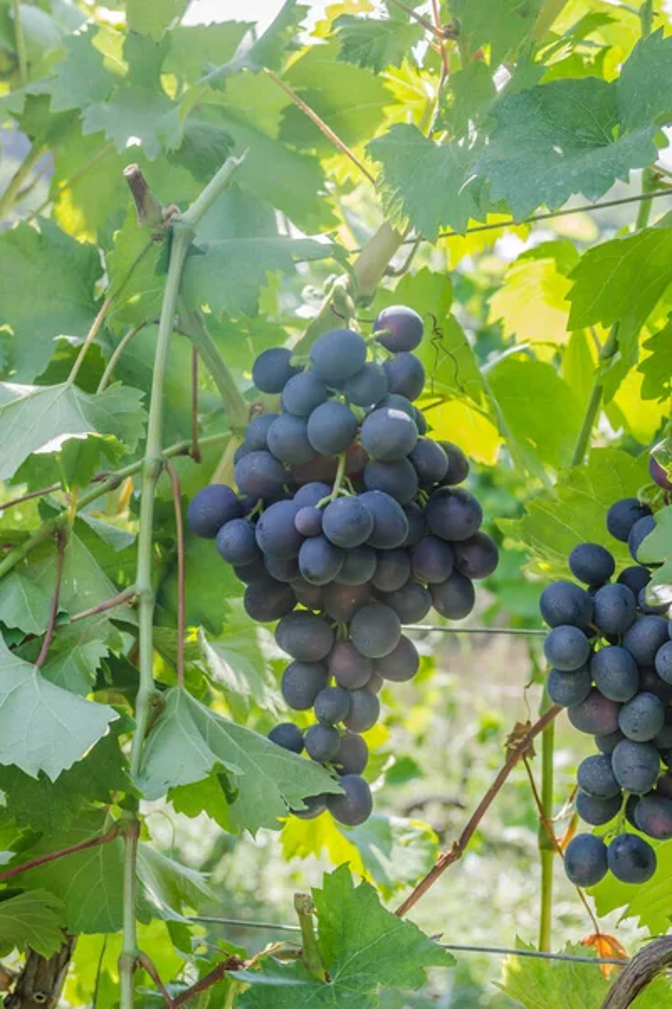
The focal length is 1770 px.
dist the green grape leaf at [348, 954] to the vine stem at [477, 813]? 122 millimetres
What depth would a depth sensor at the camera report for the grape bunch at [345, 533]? 696 millimetres
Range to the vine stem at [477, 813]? 818 millimetres
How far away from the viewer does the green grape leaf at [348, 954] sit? 721 millimetres
